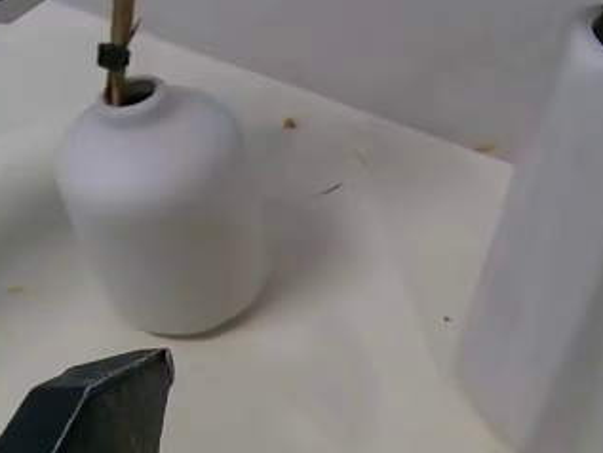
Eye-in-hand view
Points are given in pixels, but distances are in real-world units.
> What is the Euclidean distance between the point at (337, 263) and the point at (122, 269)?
The distance is about 10.0 centimetres.
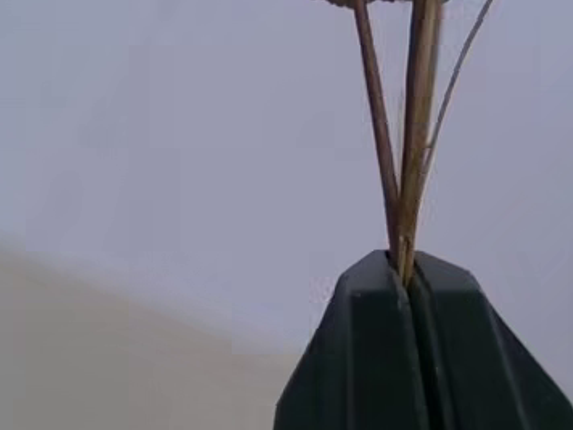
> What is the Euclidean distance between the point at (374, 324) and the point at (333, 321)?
The distance is about 0.7 centimetres.
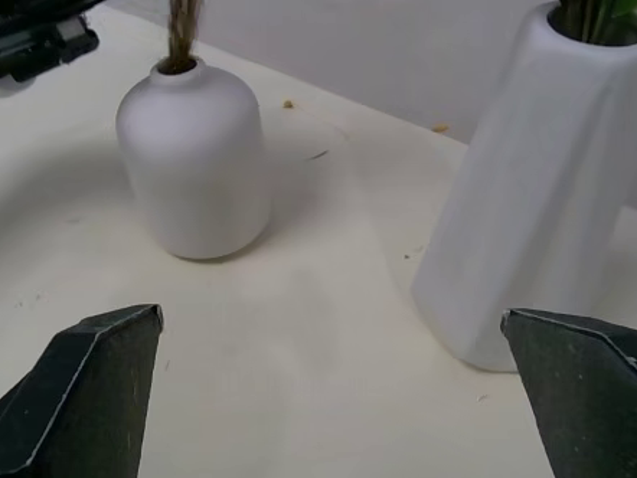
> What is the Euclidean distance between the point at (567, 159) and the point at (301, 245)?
The distance is about 16.4 centimetres.
